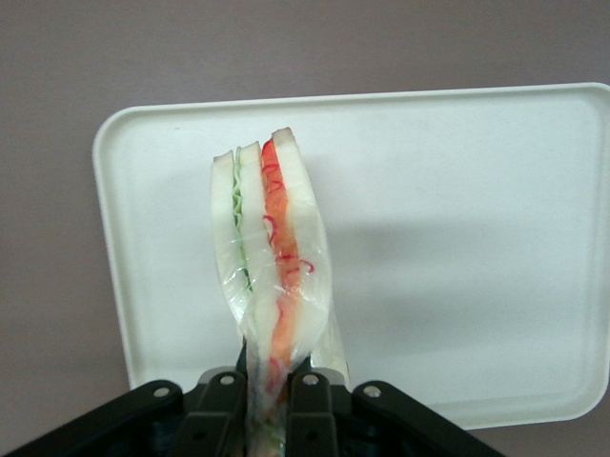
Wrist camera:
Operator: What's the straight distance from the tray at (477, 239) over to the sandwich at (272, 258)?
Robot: 0.203 m
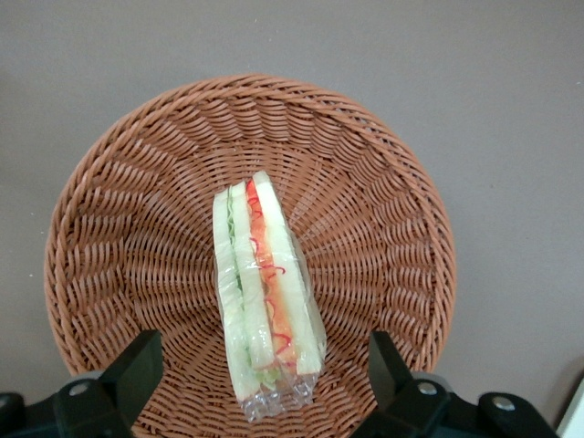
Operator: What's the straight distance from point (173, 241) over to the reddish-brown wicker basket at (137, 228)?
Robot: 0.032 m
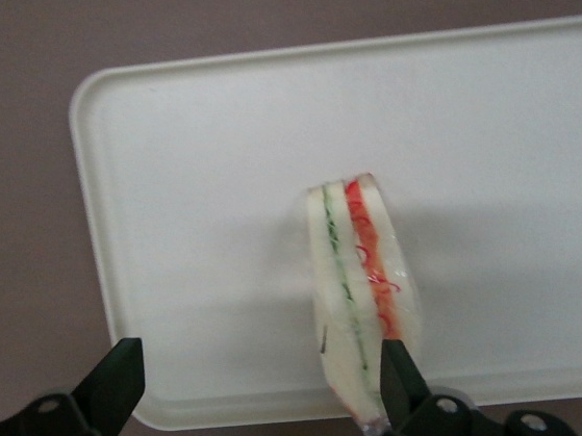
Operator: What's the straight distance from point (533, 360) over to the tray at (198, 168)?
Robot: 0.288 m
